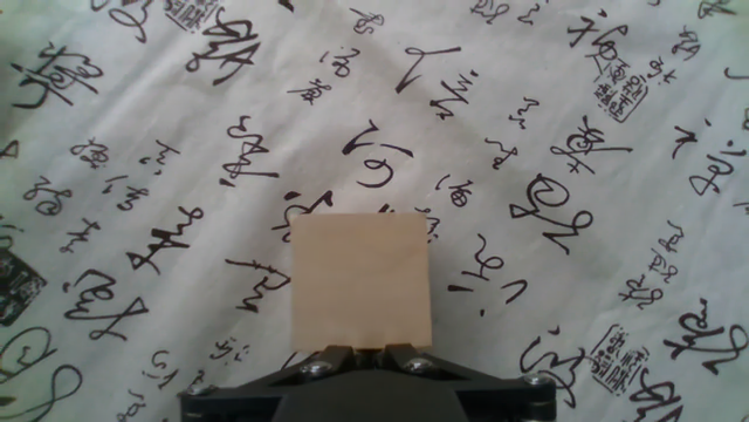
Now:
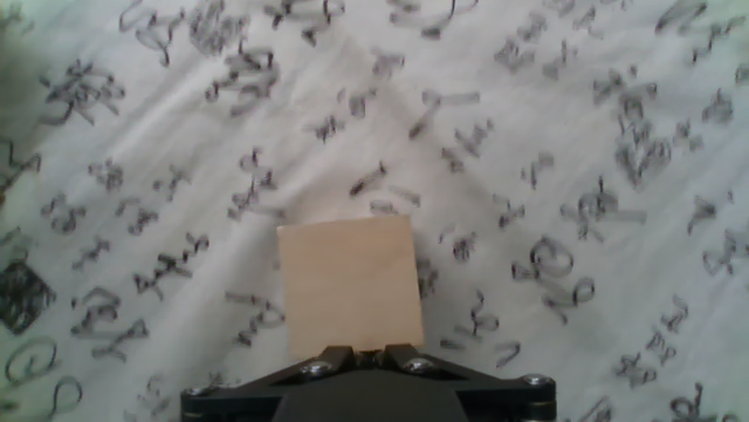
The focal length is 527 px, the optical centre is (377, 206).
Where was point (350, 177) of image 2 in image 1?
[341, 137]
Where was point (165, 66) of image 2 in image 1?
[142, 42]
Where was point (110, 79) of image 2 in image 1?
[86, 58]
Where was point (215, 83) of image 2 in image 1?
[196, 55]
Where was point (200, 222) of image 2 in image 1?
[192, 192]
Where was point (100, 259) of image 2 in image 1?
[90, 239]
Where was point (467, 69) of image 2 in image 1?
[446, 22]
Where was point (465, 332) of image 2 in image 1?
[471, 275]
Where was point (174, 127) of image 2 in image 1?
[158, 100]
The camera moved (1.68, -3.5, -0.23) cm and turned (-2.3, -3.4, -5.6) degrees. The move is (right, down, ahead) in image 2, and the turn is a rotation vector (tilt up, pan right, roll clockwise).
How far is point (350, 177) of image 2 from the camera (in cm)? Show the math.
Same point in image 1: (341, 137)
Lens distortion: small
With the camera's turn undone = (341, 137) rotated by (2.3, 3.4, 5.6) degrees = (380, 114)
Shift in y = 114 - 177 = -63 px
Pixels from centre = 114 - 206 = -92 px
Depth = (focal length * move down - pixels from centre * move ahead) / shift = (527 * (-3.5) - (-92) * (-0.23)) / (-63) = (-1844.5 - 21.16) / (-63) = -1865.66 / (-63) = 29.6 cm
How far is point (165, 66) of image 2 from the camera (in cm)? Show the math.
Same point in image 1: (142, 42)
Lens distortion: small
With the camera's turn undone = (142, 42) rotated by (2.3, 3.4, 5.6) degrees = (193, 2)
Shift in y = 2 - 66 = -64 px
Pixels from centre = 2 - 206 = -204 px
Depth = (focal length * move down - pixels from centre * move ahead) / shift = (527 * (-3.5) - (-204) * (-0.23)) / (-64) = (-1844.5 - 46.92) / (-64) = -1891.42 / (-64) = 29.6 cm
